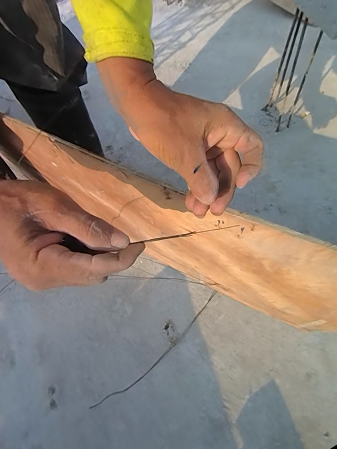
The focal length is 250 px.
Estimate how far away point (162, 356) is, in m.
0.575
